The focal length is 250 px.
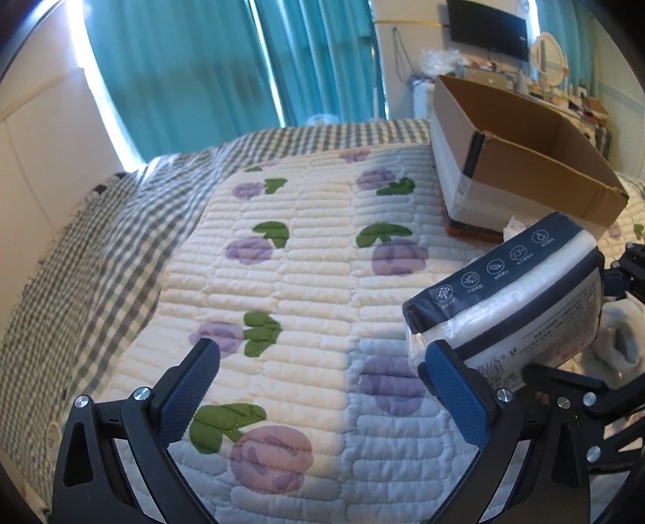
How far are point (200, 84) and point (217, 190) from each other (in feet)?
3.76

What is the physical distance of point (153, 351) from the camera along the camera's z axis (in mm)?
157

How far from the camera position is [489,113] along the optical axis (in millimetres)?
226

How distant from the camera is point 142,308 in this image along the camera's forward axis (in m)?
0.19

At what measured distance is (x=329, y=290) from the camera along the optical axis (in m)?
0.20

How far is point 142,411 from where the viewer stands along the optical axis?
52mm

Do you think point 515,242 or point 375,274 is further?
point 375,274

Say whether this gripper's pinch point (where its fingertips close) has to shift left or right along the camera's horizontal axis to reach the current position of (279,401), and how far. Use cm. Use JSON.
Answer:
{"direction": "left", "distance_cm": 2.4}

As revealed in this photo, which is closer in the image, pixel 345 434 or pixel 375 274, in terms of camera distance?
pixel 345 434

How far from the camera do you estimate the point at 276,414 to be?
13.1 cm

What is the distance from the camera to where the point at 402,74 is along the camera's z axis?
1392 mm

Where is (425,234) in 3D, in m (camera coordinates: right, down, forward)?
(0.100, -0.035, 0.218)

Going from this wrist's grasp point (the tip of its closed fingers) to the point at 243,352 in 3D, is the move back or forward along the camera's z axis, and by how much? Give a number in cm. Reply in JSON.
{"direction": "forward", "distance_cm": 3.2}

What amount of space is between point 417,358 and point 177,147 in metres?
1.20

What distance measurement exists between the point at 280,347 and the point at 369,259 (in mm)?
105

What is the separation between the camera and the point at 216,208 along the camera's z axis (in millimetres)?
283

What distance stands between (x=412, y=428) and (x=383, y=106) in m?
2.19

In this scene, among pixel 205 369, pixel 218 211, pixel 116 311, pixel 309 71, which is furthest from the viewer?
pixel 309 71

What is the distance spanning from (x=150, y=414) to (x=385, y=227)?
228mm

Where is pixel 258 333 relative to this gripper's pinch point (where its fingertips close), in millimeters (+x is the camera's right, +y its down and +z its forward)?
(-45, 11, 44)

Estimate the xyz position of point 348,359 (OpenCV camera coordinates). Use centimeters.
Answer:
(1.9, 6.0, 16.0)

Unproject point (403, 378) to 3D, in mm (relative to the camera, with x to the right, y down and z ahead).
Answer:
(55, 70, 147)

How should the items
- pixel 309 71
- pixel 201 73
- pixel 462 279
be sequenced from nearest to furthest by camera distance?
pixel 462 279, pixel 201 73, pixel 309 71

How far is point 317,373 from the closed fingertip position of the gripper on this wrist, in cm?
4.0

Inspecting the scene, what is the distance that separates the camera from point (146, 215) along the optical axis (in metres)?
0.25

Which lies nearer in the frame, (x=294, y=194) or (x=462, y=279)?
(x=462, y=279)

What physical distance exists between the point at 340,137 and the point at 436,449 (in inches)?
16.90
